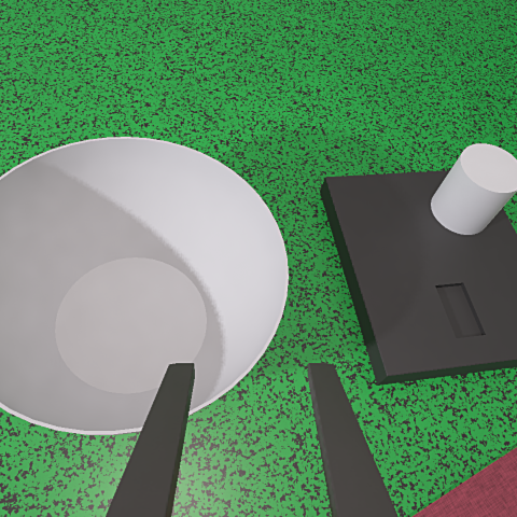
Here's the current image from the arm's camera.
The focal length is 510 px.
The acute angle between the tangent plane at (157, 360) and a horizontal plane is 0 degrees.
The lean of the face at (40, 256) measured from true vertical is 33 degrees.
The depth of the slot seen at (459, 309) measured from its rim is 4mm.
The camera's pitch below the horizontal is 57 degrees.
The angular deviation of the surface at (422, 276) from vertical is 90 degrees.
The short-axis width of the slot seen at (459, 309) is 21mm.
